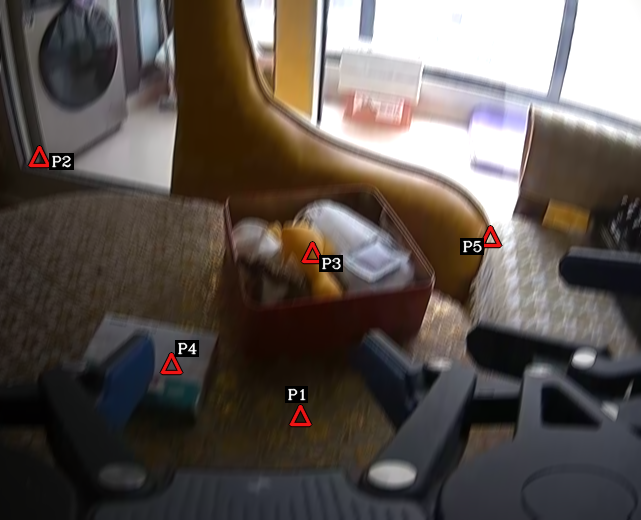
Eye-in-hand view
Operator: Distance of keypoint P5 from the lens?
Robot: Roughly 74.9 cm.
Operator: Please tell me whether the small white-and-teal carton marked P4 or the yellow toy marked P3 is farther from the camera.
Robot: the yellow toy
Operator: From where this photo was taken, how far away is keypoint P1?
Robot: It's about 35.6 cm away.
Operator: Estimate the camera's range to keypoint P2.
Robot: The camera is 154.4 cm from keypoint P2.
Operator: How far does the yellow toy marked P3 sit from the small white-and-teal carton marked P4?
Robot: Approximately 16.3 cm.
